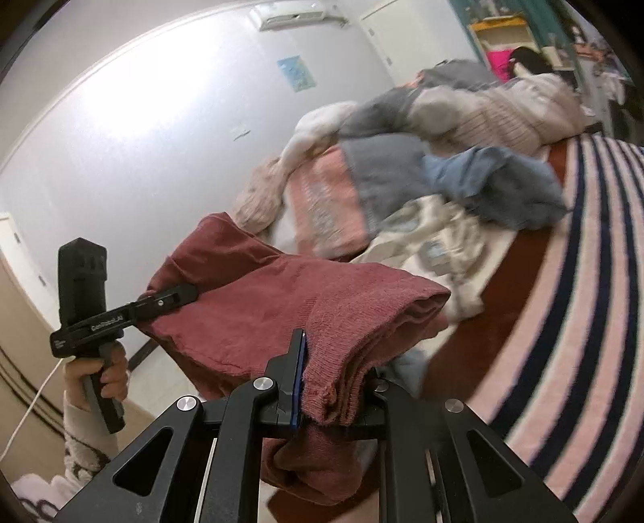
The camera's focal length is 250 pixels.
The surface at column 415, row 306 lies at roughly 0.10 metres from the camera.
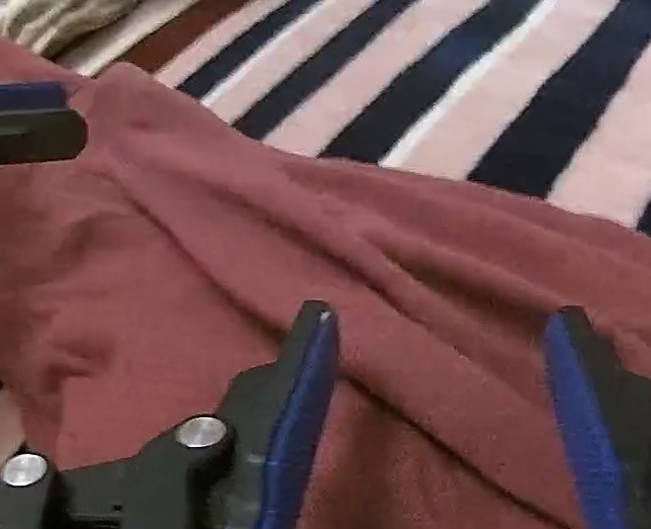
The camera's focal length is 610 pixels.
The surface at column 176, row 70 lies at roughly 0.37 metres from the camera.
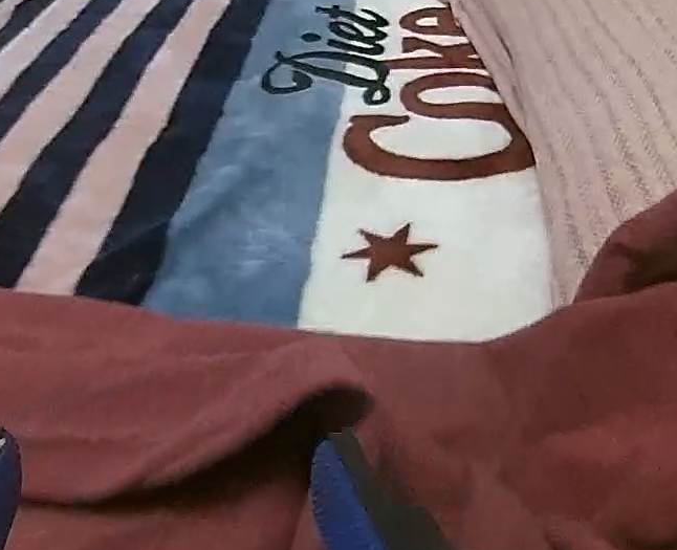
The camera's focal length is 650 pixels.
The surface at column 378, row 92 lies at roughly 0.38 metres from the camera.
